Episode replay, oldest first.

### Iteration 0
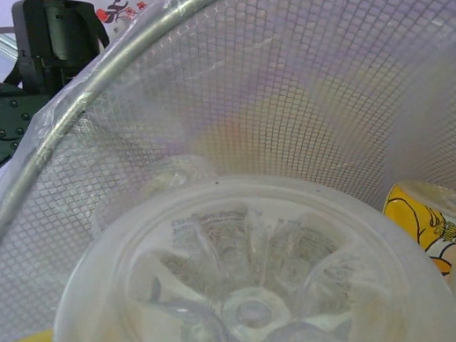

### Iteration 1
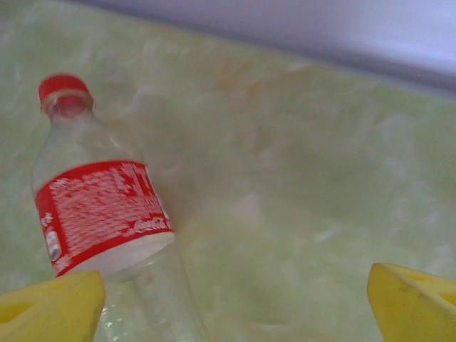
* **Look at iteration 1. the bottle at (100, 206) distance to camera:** 13 cm
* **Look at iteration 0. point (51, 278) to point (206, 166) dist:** 9 cm
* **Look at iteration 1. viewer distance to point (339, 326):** 15 cm
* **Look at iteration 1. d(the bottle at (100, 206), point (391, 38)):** 21 cm
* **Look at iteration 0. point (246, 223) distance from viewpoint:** 10 cm
